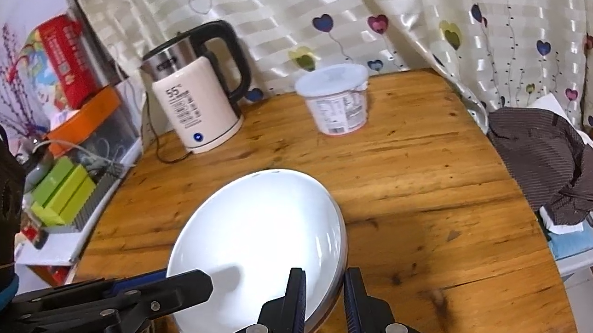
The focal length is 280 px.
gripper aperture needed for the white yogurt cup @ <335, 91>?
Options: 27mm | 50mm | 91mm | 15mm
91mm
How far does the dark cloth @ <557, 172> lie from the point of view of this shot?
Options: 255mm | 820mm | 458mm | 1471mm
458mm
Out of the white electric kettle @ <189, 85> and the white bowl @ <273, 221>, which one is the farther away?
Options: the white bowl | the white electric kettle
the white electric kettle
